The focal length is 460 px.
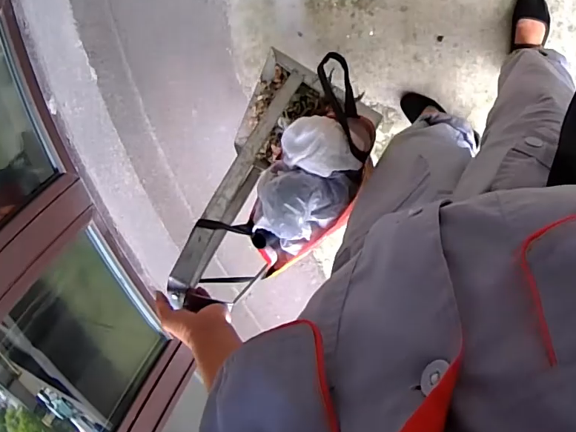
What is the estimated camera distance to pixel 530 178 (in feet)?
1.072

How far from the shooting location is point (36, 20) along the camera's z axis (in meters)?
1.030

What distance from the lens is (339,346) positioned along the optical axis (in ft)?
0.754

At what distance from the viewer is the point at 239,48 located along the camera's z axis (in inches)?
49.93

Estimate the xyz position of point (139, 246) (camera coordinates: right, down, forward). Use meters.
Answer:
(-0.454, 0.101, 1.328)

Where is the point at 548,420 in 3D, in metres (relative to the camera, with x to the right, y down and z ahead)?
(0.083, 0.077, 0.131)

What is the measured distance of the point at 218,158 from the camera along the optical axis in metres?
1.387

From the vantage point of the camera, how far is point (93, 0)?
1057 millimetres

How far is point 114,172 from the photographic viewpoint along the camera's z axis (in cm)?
122.3

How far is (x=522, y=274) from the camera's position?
0.585 ft

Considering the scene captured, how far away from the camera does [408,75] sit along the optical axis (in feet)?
3.643
